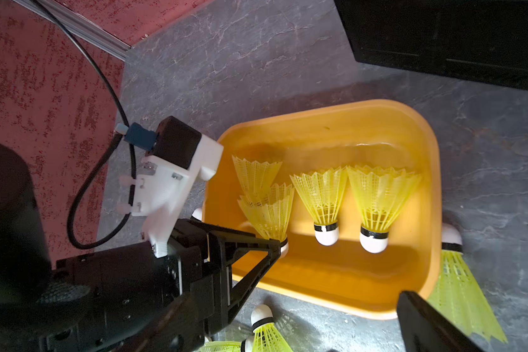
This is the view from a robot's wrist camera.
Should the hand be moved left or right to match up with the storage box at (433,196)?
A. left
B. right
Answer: B
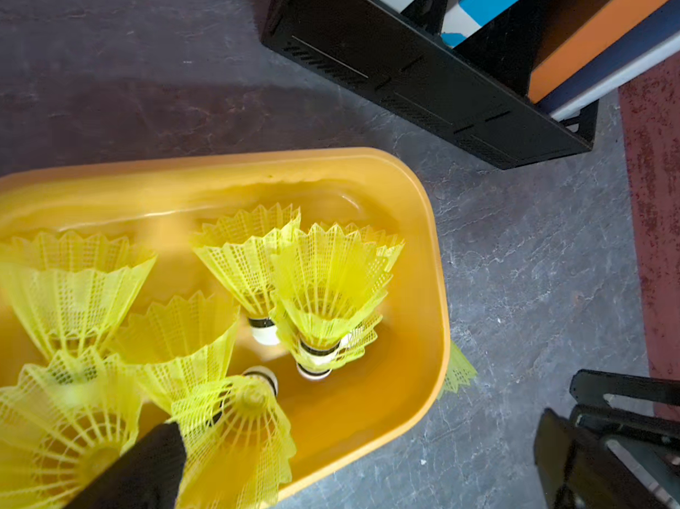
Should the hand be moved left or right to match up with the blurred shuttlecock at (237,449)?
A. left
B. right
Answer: A
